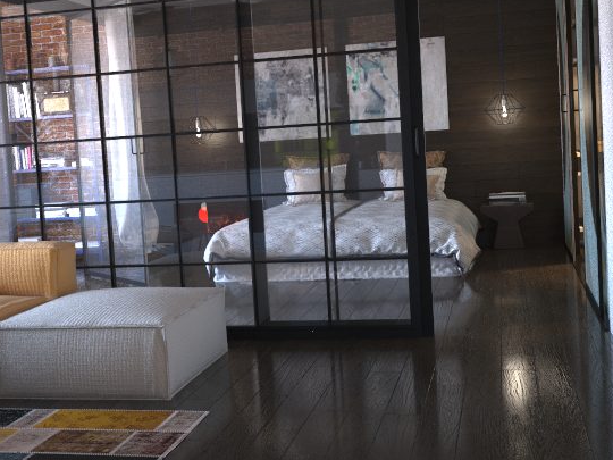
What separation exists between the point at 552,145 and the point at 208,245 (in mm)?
4710

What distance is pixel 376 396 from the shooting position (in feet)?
14.3

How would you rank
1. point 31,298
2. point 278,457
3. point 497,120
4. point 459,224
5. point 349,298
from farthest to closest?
1. point 497,120
2. point 459,224
3. point 349,298
4. point 31,298
5. point 278,457

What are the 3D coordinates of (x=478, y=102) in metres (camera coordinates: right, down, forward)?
(1.59, -1.18, 9.50)

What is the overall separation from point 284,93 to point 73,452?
8.31 feet

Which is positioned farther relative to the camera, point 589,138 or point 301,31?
point 589,138

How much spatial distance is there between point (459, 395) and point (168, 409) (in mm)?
1236

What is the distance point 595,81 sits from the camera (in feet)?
19.5

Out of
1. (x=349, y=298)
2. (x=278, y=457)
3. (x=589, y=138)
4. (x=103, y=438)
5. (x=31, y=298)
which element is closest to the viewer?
(x=278, y=457)

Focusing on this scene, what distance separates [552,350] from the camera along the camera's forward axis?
5103 millimetres

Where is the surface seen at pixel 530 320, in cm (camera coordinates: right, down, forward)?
(127, 52, 587)

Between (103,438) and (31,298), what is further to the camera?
(31,298)

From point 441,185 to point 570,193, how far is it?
1536 mm

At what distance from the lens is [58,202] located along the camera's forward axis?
5.87 meters

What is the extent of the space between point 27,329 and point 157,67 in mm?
1831

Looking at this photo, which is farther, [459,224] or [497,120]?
[497,120]

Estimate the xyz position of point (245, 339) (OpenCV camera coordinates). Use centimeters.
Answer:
(-35, 62, 573)

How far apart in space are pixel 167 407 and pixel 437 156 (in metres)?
5.70

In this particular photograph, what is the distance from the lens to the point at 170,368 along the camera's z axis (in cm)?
448

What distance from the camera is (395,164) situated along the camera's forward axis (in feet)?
18.0

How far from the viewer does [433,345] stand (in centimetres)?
534

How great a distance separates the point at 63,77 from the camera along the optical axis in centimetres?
577

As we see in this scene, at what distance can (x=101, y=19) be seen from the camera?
5.70 m
